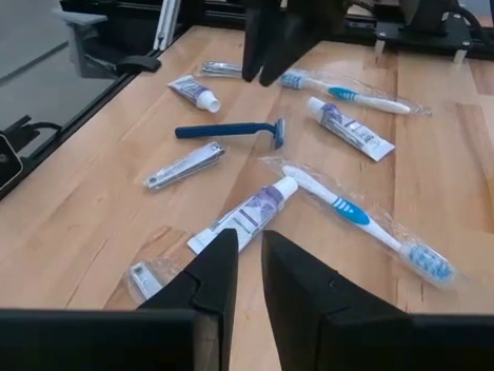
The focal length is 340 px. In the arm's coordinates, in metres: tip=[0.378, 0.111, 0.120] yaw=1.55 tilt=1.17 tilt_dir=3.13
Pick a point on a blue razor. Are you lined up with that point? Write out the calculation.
Blue razor: pixel (232, 130)
Going straight down, the gripper lands: below the image
Gap right in the image ~ -0.005 m
Gap up in the image ~ 0.233 m
Image right, in the arm's axes = (cos(yaw), sin(yaw)) = (cos(1.55), sin(1.55)) = (0.021, 1.000)
Image up, in the arm's axes = (-sin(yaw), cos(yaw)) = (-1.000, 0.021)
Move = gap right * image right + gap up * image up = -0.005 * (0.021, 1.000) + 0.233 * (-1.000, 0.021) = (-0.233, 0.000) m
Goal = tip + move = (0.378, 0.111) + (-0.233, 0.000) = (0.145, 0.111) m
Length of the move = sqrt((-0.233)**2 + 0.000**2) = 0.233 m
Lined up (within 0.02 m)? 0.233 >= 0.02, so no
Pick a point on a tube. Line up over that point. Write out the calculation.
Tube: pixel (242, 215)
Going straight down, the gripper lands: below the image
Gap right in the image ~ 0.002 m
Gap up in the image ~ 0.113 m
Image right, in the arm's axes = (cos(yaw), sin(yaw)) = (cos(1.55), sin(1.55)) = (0.021, 1.000)
Image up, in the arm's axes = (-sin(yaw), cos(yaw)) = (-1.000, 0.021)
Move = gap right * image right + gap up * image up = 0.002 * (0.021, 1.000) + 0.113 * (-1.000, 0.021) = (-0.113, 0.004) m
Goal = tip + move = (0.378, 0.111) + (-0.113, 0.004) = (0.265, 0.115) m
Length of the move = sqrt((-0.113)**2 + 0.004**2) = 0.113 m
Lined up to begin with (within 0.02 m)? 0.113 >= 0.02, so no
